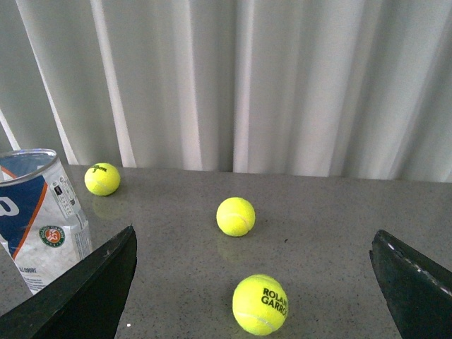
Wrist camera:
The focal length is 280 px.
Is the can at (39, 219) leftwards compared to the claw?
Yes.
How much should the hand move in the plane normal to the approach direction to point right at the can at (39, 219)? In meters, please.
Left 0.177 m / down 0.092 m.
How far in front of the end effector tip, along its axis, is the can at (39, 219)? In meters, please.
0.120 m.
